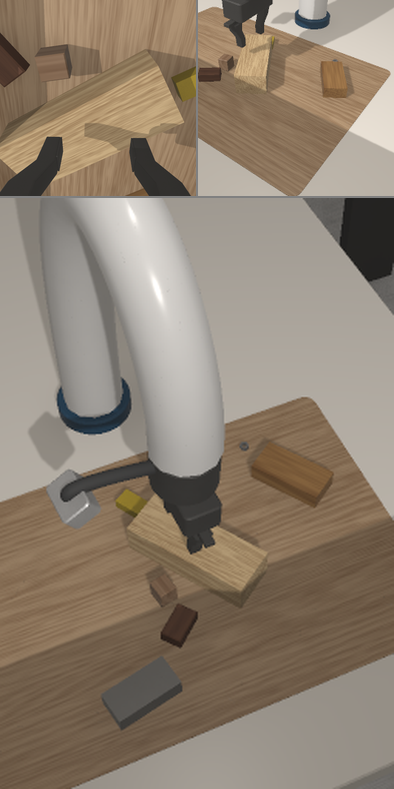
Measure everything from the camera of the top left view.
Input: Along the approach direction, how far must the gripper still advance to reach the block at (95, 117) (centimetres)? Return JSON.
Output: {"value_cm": 2.4}
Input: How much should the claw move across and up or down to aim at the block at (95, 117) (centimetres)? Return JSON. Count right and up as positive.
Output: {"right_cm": -0.1, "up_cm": 0.5}
